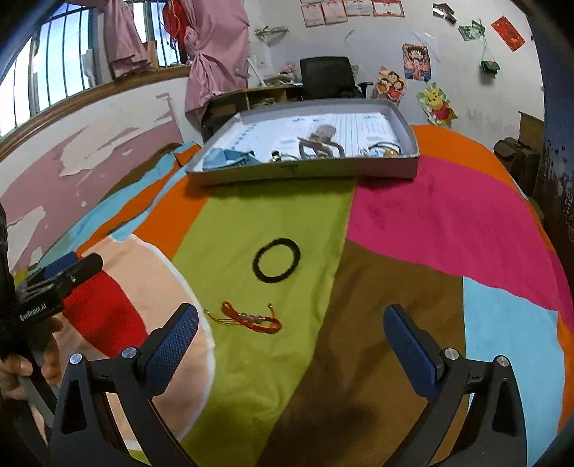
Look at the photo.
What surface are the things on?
They are on a bed-like surface covered with a cloth in large, multicoloured patches.
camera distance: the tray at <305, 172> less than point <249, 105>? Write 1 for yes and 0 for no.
1
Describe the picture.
A black band and a reddish-brown bracelet-like item lie on a multicoloured cloth in front of a grey-rimmed white tray holding several small items, with dark gripper fingers in the foreground and a room with curtains and wall decorations behind.
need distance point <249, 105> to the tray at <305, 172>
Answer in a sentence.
Taking depth into account, point <249, 105> and the tray at <305, 172> are 110.9 centimetres apart.
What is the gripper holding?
Nothing
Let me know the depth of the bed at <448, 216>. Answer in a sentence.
From the viewpoint of this photo, the bed at <448, 216> is 21.1 centimetres away.
